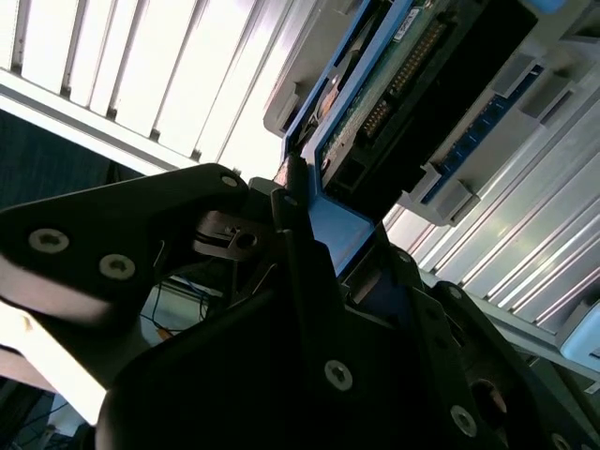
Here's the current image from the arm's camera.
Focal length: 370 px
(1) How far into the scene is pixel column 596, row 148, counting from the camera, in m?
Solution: 0.330 m
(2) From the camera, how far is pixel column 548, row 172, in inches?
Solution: 13.5 in
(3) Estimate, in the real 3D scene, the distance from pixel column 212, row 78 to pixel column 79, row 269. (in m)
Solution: 0.276 m
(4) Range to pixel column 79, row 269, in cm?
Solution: 6.7 cm
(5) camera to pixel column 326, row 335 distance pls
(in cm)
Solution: 7.3 cm
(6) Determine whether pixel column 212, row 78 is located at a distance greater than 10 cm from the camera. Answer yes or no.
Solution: Yes
